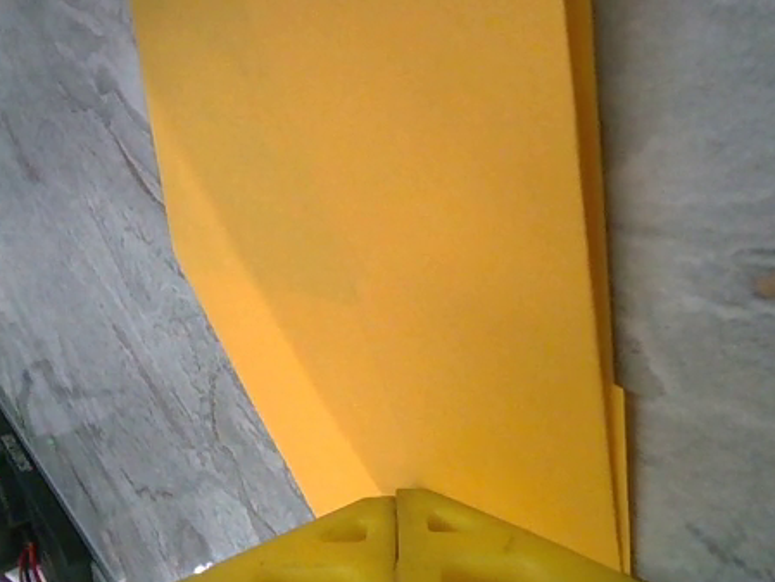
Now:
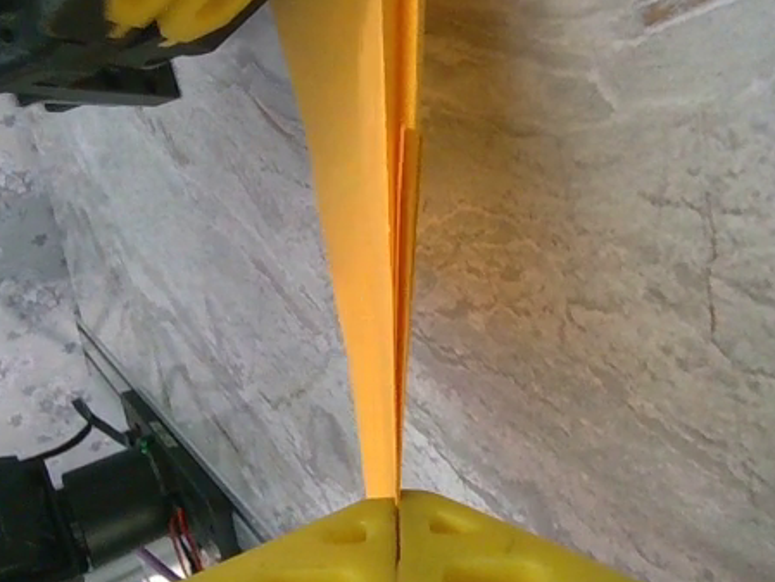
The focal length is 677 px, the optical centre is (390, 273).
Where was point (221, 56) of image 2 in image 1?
[76, 68]
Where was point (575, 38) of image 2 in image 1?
[614, 260]
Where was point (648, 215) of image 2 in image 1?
[698, 561]
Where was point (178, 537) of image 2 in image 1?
[29, 576]
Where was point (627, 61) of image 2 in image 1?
[705, 334]
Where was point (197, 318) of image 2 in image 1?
[51, 354]
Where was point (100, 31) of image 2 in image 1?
moved
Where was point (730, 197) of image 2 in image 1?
out of view
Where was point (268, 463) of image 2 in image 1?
[129, 541]
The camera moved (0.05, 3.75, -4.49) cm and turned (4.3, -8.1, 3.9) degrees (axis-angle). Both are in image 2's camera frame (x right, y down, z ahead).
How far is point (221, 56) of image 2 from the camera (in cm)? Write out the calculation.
Same point in image 1: (76, 68)
Lens distortion: small
With the camera's turn undone = (76, 68) rotated by (-4.3, 8.1, -3.9) degrees = (180, 149)
Disparity in y = 149 - 56 = 93 px
Pixels from centre = 149 - 273 = -124 px
Depth = (focal length * move down - pixels from centre * move ahead) / disparity = (677 * 3.75 - (-124) * (-4.49)) / 93 = (2538.75 - 556.76) / 93 = 1981.99 / 93 = 21.3 cm
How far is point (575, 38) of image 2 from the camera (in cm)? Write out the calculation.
Same point in image 1: (614, 260)
Lens distortion: small
With the camera's turn undone = (614, 260) rotated by (-4.3, 8.1, -3.9) degrees = (727, 292)
Disparity in y = 292 - 38 = 254 px
Pixels from centre = 292 - 273 = 19 px
Depth = (focal length * move down - pixels from centre * move ahead) / disparity = (677 * 3.75 - 19 * (-4.49)) / 254 = (2538.75 - (-85.31)) / 254 = 2624.06 / 254 = 10.3 cm
